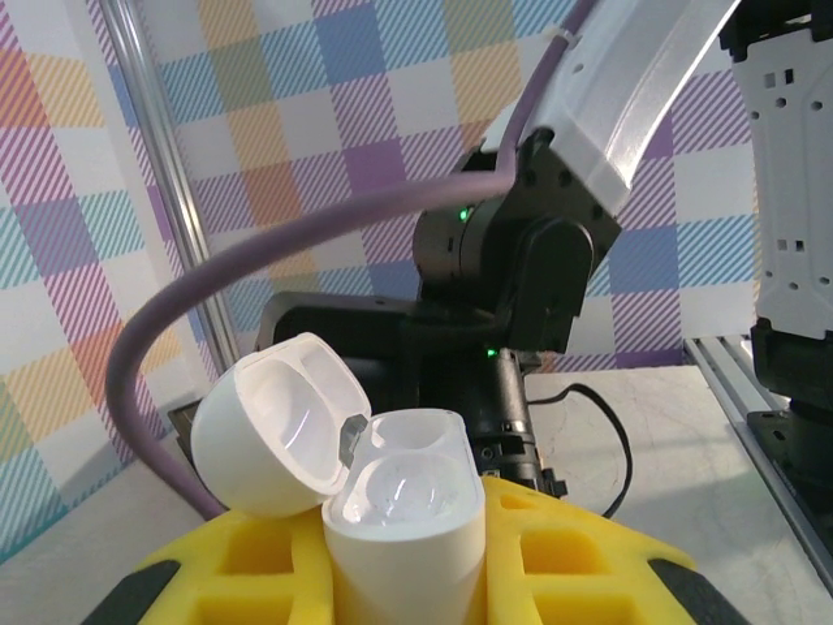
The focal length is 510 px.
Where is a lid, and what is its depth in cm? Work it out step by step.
Pixel: (279, 423)
Opposite edges: (236, 364), (325, 499)
Size in the image = √((325 − 236)² + (499 − 364)²) = 162 px
True size ≈ 2.1 cm
Distance = focal length × true size ÷ size in the image = 510 × 2.1 ÷ 162 = 6.6 cm
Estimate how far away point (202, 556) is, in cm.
6.3
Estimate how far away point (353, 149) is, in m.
0.748
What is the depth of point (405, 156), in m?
0.733
